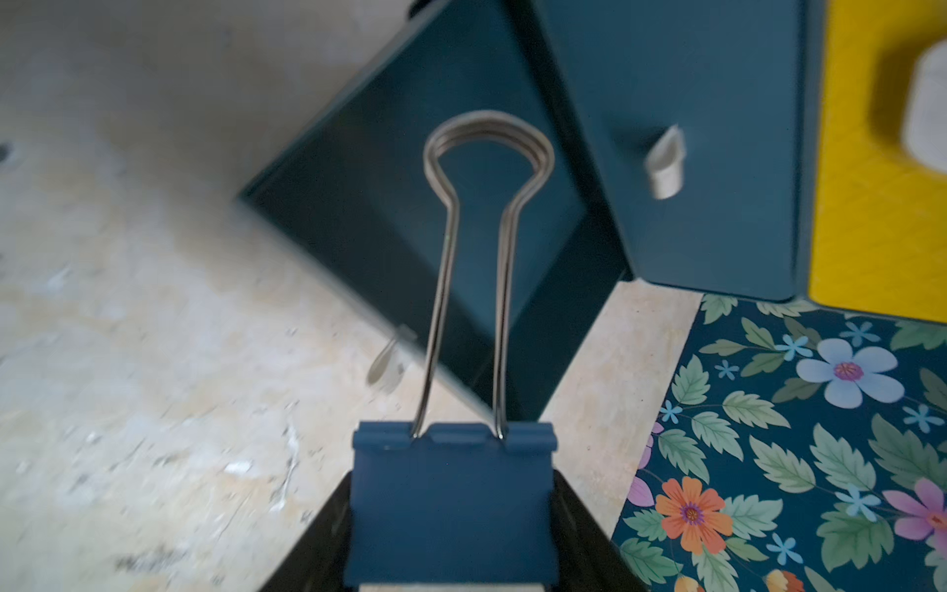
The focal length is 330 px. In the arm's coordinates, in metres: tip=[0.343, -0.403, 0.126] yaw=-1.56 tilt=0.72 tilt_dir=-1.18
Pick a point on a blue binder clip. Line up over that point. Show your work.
Blue binder clip: at (452, 488)
Where the gripper would land: (459, 484)
Offset right in the picture ≈ -0.010 m
Offset up in the picture ≈ 0.010 m
Picture right, in the arm's axes = (cos(yaw), sin(yaw)) = (cos(-1.56), sin(-1.56)) = (0.011, -1.000)
Picture up, in the arm's axes = (-sin(yaw), cos(yaw)) = (1.000, 0.011)
Move = offset right × picture right + offset up × picture up = -0.010 × (0.011, -1.000) + 0.010 × (1.000, 0.011) = (0.010, 0.010) m
New position = tip + move = (0.343, -0.403) + (0.010, 0.010) = (0.353, -0.393) m
Distance to move = √(0.010² + 0.010²) = 0.014 m
Lined up already (within 0.02 m)? 0.014 < 0.02, so yes
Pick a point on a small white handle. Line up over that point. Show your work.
Small white handle: at (666, 155)
Where the gripper would land: (459, 484)
Offset right in the picture ≈ 0.105 m
Offset up in the picture ≈ 0.094 m
Picture right, in the arm's axes = (cos(yaw), sin(yaw)) = (cos(-1.56), sin(-1.56)) = (0.011, -1.000)
Picture up, in the arm's axes = (-sin(yaw), cos(yaw)) = (1.000, 0.011)
Move = offset right × picture right + offset up × picture up = 0.105 × (0.011, -1.000) + 0.094 × (1.000, 0.011) = (0.095, -0.104) m
New position = tip + move = (0.343, -0.403) + (0.095, -0.104) = (0.438, -0.507) m
Distance to move = √(0.095² + (-0.104)²) = 0.141 m
Lined up already (within 0.02 m)? 0.141 ≥ 0.02, so no
